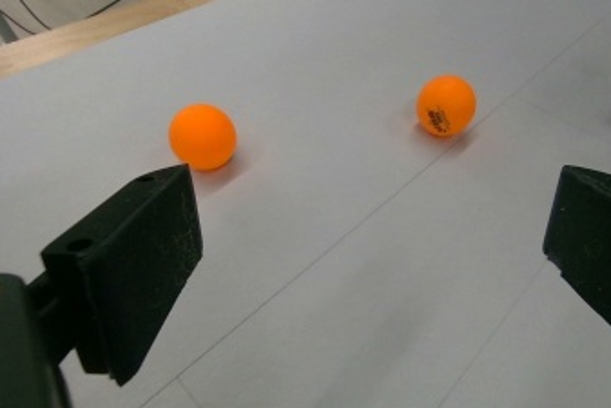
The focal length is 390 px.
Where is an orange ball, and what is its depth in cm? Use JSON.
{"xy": [202, 131], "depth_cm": 22.9}
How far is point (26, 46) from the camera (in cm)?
38.1
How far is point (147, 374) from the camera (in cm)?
17.3
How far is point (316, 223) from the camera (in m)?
0.229
